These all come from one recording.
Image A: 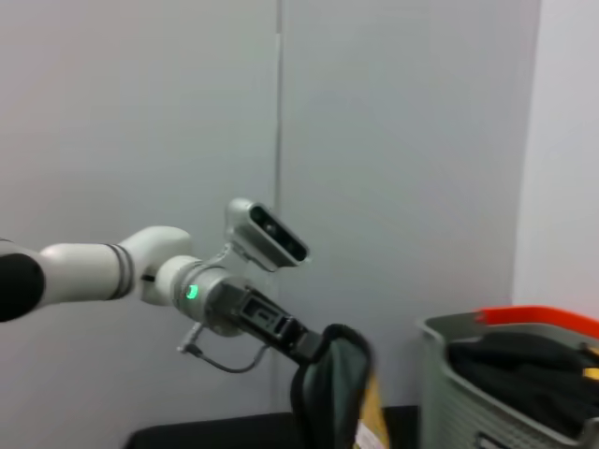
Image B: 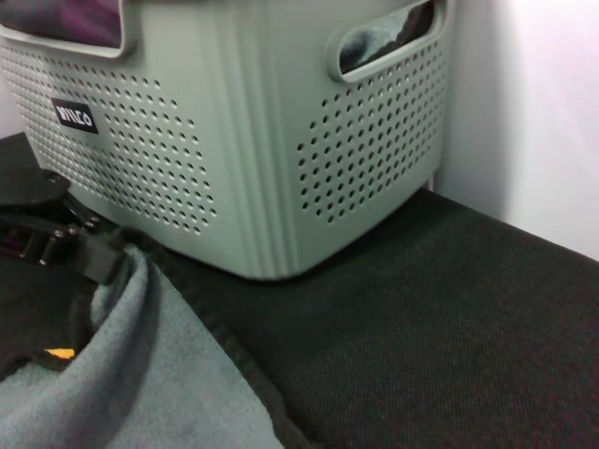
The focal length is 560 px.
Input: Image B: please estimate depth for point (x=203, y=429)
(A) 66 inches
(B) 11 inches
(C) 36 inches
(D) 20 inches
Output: B
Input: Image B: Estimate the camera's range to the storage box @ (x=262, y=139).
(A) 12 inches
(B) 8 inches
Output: A
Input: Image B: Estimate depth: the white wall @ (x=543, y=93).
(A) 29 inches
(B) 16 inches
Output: B
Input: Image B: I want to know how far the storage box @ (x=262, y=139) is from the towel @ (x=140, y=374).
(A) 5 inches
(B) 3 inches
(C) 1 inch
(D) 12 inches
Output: A
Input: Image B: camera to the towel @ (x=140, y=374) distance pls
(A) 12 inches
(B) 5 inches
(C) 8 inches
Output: A
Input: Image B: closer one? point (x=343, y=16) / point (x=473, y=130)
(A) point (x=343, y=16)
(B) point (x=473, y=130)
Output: A
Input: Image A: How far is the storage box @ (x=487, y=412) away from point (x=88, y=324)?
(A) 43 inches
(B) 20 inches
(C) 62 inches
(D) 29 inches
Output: B
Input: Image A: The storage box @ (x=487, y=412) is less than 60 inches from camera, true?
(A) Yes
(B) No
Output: A
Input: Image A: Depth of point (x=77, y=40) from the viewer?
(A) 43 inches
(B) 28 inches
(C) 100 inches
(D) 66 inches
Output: B
